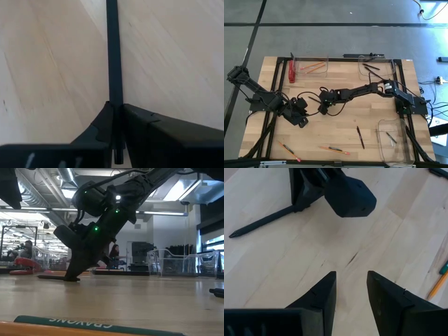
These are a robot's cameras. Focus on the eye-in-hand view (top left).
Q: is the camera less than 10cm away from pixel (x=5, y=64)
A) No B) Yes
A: A
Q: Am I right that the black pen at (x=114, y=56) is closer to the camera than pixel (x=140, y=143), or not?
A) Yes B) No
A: B
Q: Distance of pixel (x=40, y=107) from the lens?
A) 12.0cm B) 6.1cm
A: A
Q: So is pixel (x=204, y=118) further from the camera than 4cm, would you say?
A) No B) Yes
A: B
